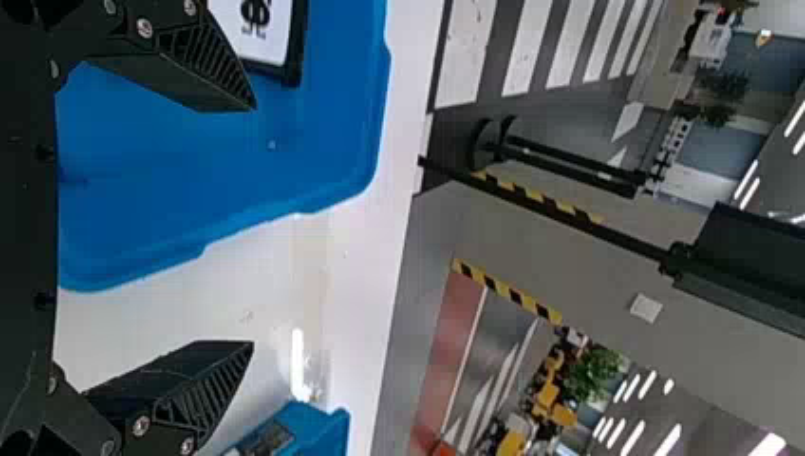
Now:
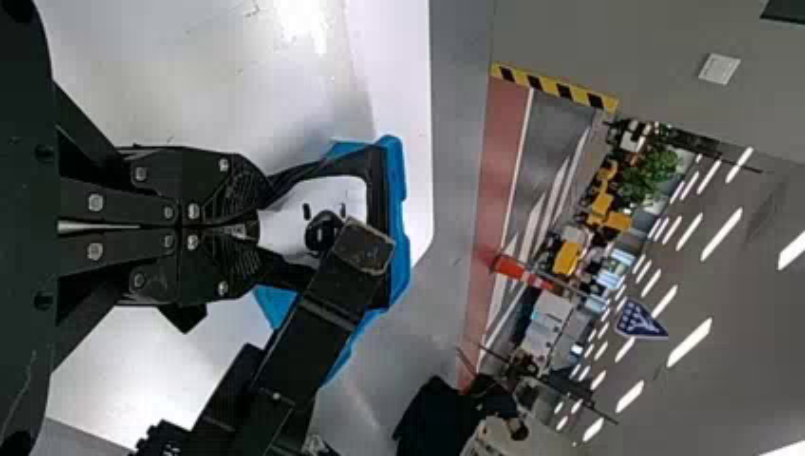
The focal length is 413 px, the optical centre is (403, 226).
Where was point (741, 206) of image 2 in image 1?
[679, 422]
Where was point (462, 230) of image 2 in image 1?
[403, 410]
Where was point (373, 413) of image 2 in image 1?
out of view
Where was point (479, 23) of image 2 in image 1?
[447, 224]
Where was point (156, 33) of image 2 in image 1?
[161, 348]
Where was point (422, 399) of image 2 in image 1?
out of view
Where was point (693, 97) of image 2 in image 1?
[627, 327]
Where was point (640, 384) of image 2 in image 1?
out of view
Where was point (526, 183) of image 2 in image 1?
[477, 361]
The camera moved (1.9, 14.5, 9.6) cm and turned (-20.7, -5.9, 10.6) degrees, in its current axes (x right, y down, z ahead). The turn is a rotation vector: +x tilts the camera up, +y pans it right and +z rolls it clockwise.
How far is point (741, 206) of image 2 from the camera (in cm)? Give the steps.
Same point in image 1: (679, 422)
Lens distortion: small
Corrected for the turn = (679, 422) rotated by (20.7, 5.9, -10.6) degrees = (738, 213)
Parallax in y = 213 - 206 = 7 px, too small to triangulate
Estimated depth ≈ 579.4 cm
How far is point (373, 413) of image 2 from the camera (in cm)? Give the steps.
Same point in image 1: out of view, so can't triangulate
Estimated depth ≈ 360.0 cm
